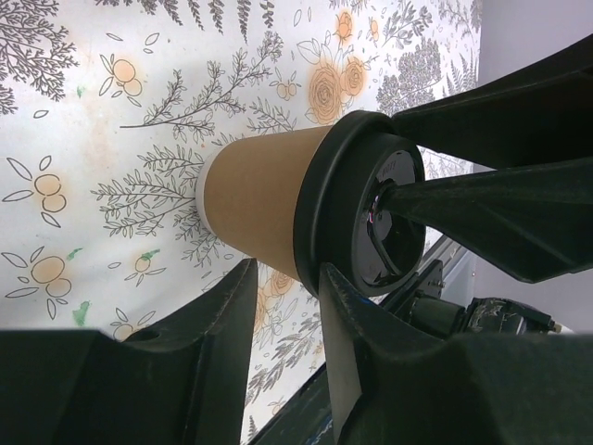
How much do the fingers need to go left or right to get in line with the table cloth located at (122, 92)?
left 76 millimetres

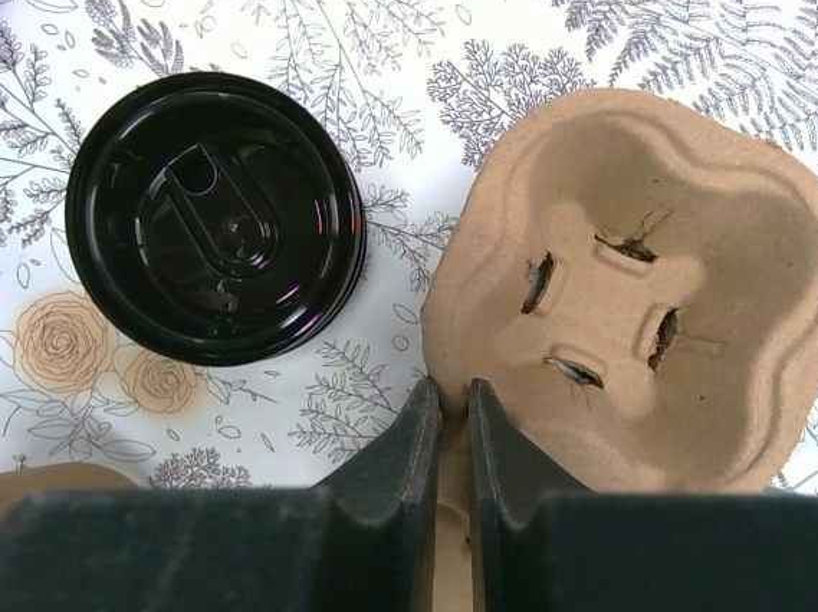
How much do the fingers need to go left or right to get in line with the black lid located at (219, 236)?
left 80 millimetres

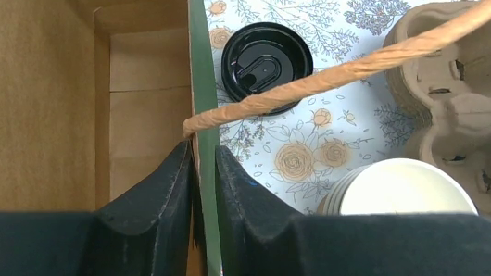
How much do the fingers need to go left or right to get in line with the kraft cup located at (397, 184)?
right 128 millimetres

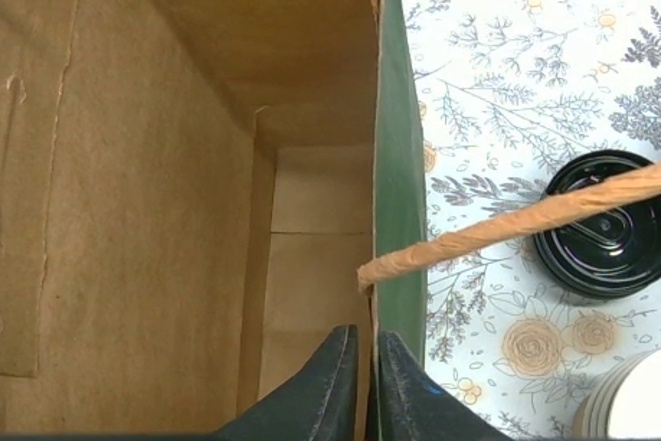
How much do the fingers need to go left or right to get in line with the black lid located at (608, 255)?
right 150 millimetres

